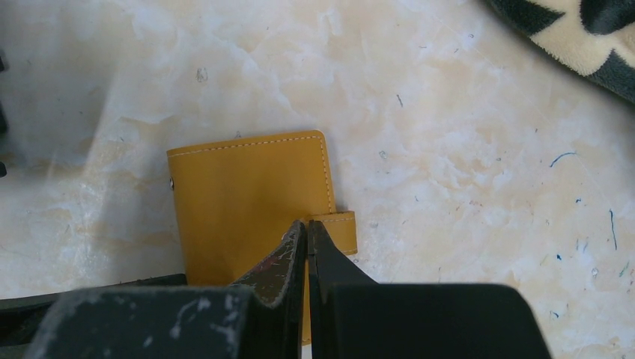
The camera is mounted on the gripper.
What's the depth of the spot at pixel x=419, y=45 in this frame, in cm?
Roughly 17.8 centimetres.
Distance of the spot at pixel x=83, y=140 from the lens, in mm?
About 160 millimetres from the camera.
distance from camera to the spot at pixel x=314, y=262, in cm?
It's about 9.5 centimetres away.
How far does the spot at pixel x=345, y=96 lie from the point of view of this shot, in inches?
It's about 6.8 inches away.
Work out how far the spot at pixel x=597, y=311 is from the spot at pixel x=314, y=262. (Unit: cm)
Best guess: 20.4 centimetres.
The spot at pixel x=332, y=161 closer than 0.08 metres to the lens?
No
